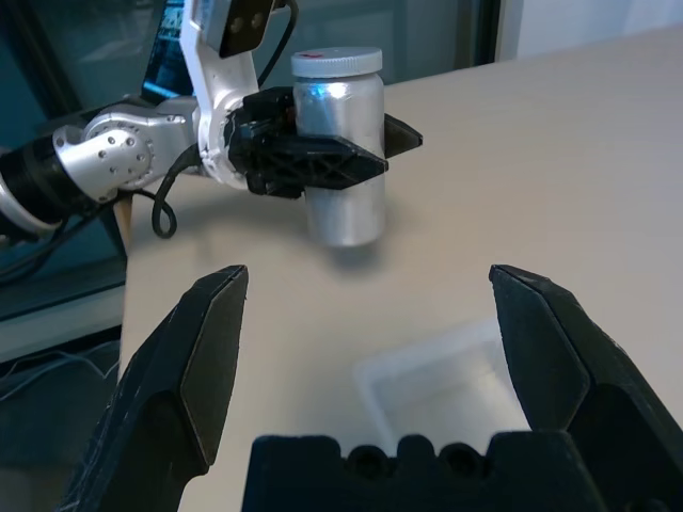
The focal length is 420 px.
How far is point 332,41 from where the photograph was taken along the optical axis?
4.317 feet

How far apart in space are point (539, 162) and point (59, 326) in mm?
1443

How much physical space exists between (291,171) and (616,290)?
0.843 ft

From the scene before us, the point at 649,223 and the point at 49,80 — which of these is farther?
the point at 49,80

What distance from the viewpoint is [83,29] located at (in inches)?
44.32

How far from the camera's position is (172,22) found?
0.882 metres

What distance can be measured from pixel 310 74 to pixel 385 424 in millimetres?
211

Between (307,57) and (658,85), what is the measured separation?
666mm

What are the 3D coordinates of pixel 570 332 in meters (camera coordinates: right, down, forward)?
(0.050, 0.016, 0.088)

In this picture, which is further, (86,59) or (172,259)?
(86,59)

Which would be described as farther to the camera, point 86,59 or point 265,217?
point 86,59

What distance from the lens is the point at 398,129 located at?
28.8cm

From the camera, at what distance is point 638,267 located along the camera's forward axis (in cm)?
32.9

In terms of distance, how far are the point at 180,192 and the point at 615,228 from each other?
0.477 m

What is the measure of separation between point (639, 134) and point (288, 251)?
1.505 ft

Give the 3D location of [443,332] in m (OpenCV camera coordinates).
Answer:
(0.079, 0.055, 0.299)

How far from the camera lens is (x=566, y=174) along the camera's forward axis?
1.493ft

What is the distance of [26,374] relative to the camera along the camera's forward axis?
4.437 feet

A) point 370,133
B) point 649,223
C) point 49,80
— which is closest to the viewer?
point 370,133

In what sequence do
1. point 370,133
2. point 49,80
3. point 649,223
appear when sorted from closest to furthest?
1. point 370,133
2. point 649,223
3. point 49,80

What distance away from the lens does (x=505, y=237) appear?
0.378 meters

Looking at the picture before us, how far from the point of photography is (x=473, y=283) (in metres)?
0.336

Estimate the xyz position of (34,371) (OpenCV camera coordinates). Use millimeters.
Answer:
(-970, 381, 1358)
